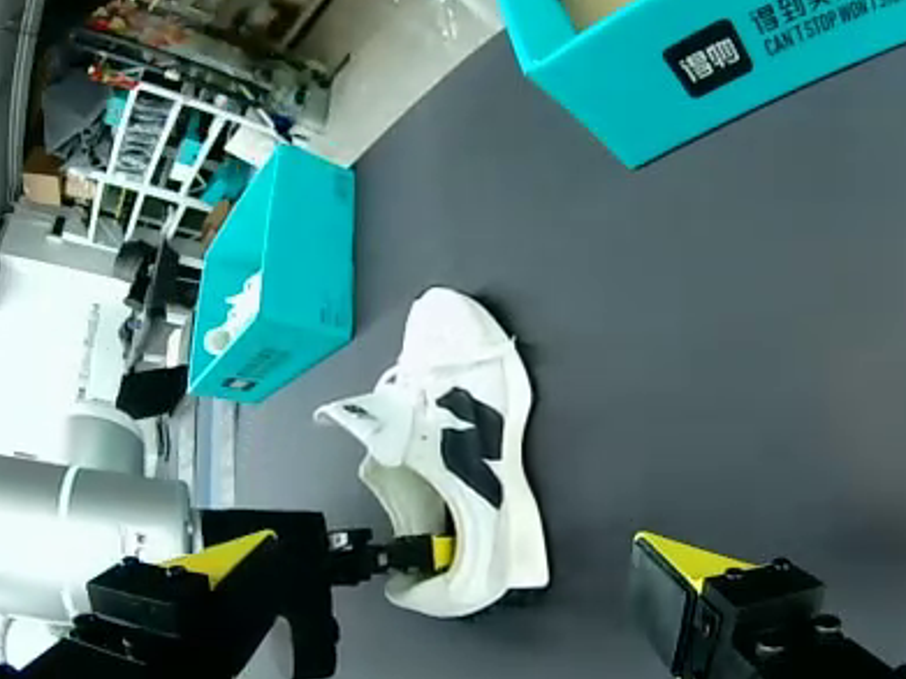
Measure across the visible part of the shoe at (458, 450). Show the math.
True size ≈ 13.7 cm
Opposite edges: (368, 487), (525, 423)
Size in the image = √((525 − 368)² + (487 − 423)²) = 170 px
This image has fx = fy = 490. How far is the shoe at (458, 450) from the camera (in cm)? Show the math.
Distance = focal length × true size / size in the image = 490 × 13.7 / 170 = 39.5 cm
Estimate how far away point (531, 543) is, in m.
0.365
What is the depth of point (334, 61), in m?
3.295
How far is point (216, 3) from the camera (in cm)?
351.0
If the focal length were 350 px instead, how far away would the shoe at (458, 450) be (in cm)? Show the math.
Distance = focal length × true size / size in the image = 350 × 13.7 / 170 = 28.2 cm
